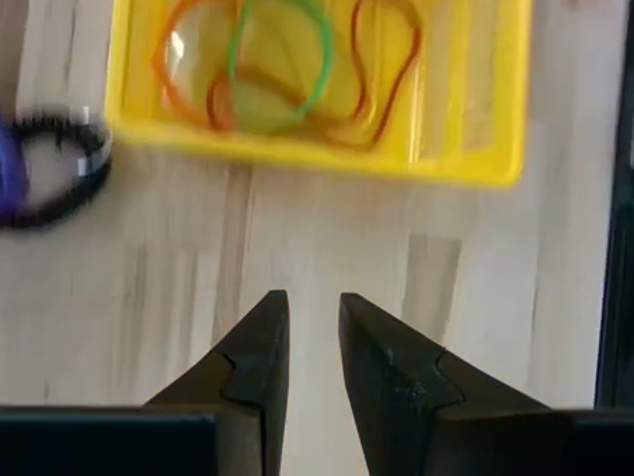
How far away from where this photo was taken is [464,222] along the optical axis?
0.25m

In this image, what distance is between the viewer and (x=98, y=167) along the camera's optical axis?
0.558 ft

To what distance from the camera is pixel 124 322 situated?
0.595 ft

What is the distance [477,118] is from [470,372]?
154 mm

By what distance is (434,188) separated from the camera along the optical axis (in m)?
0.24

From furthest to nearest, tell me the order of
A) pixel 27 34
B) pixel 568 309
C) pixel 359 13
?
1. pixel 568 309
2. pixel 359 13
3. pixel 27 34

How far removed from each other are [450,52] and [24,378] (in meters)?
0.23

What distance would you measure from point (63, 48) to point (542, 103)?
244mm

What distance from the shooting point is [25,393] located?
0.17 meters

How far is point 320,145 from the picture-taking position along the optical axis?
212 mm

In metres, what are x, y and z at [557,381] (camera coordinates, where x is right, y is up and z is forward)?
(0.135, -0.081, 0.270)

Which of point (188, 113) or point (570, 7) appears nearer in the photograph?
point (188, 113)

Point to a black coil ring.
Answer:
(66, 166)

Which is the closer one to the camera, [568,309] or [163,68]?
[163,68]

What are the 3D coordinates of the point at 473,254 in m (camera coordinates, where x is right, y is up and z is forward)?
(0.081, -0.009, 0.248)

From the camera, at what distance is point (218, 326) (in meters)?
0.20

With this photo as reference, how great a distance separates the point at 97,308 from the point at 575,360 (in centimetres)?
26.1

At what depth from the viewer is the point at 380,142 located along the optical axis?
0.22 m
